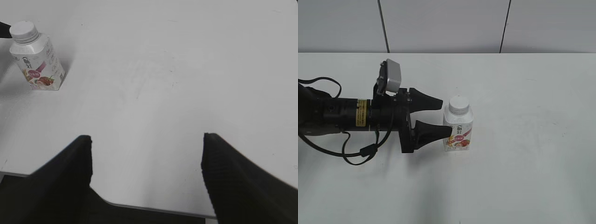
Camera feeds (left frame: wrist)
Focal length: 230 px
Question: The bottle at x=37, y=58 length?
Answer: close to 12.6 cm

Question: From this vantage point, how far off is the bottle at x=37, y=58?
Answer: Around 38.4 cm.

